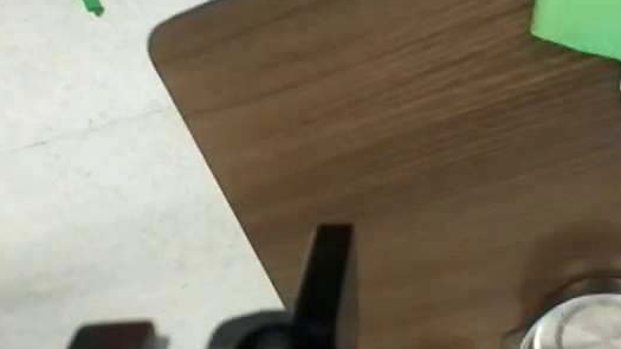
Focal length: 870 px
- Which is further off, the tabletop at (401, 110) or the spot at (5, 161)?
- The spot at (5, 161).
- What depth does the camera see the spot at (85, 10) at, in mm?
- 1337 mm.
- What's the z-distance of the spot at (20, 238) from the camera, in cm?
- 154.2 cm.
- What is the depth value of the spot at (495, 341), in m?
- 0.503 m.
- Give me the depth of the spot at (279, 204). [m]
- 0.508 m.
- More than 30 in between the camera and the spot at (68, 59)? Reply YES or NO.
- YES.
